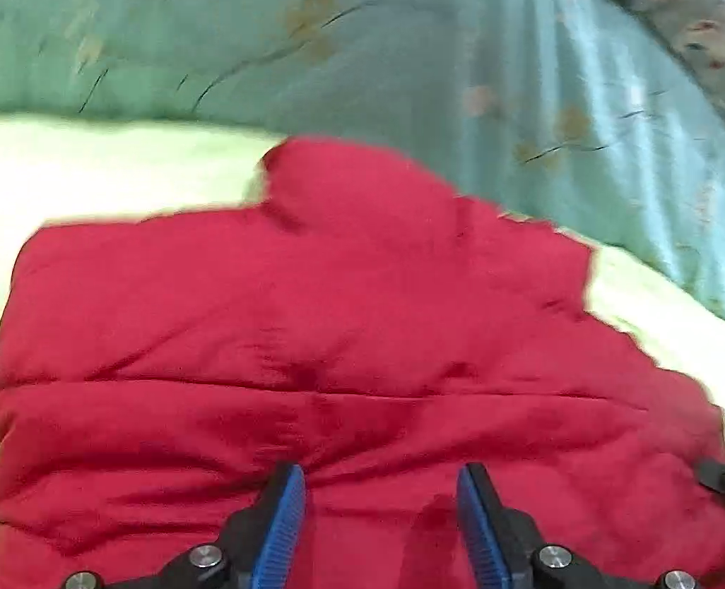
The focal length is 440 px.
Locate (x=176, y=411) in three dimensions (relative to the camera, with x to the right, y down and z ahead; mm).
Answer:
(-53, 31, 113)

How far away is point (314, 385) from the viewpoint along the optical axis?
0.136 metres

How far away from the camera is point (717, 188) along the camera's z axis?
0.478 meters

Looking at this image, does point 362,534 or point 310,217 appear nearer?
point 362,534

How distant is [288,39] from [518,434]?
1.013ft

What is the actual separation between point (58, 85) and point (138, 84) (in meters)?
0.076

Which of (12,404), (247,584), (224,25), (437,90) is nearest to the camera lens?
(247,584)

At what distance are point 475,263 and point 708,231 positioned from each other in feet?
1.658

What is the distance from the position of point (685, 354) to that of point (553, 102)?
1.049 ft

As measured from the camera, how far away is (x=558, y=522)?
0.430ft

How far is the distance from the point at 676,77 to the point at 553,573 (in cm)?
58.7

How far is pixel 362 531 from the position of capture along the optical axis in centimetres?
11.7

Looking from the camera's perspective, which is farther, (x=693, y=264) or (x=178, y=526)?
(x=693, y=264)

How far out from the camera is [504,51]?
0.323 m

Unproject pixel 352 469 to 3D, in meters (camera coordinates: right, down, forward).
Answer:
(-0.003, 0.055, 0.129)

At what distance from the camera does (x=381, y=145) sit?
0.369 metres

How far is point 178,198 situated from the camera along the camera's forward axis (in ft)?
0.897

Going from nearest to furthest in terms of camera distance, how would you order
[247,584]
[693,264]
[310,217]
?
[247,584], [310,217], [693,264]

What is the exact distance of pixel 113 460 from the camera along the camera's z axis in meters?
0.103

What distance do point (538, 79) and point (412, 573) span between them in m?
0.394

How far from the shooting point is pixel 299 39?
0.293m

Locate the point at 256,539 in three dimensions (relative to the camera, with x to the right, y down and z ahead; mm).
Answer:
(-22, 49, 77)

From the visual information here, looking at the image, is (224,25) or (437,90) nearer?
(224,25)
